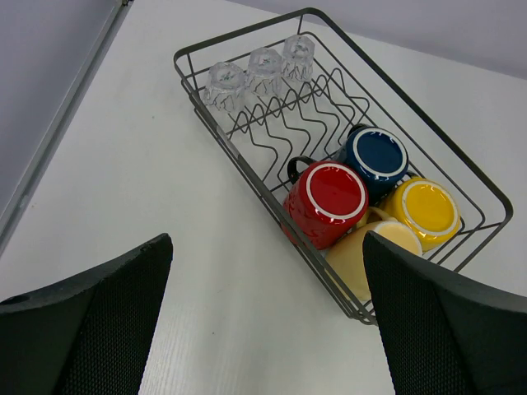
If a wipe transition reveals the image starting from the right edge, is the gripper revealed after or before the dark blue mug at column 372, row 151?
after

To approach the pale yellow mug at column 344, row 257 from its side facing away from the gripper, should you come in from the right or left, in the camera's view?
right

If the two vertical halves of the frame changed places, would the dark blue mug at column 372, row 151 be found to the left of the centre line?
yes

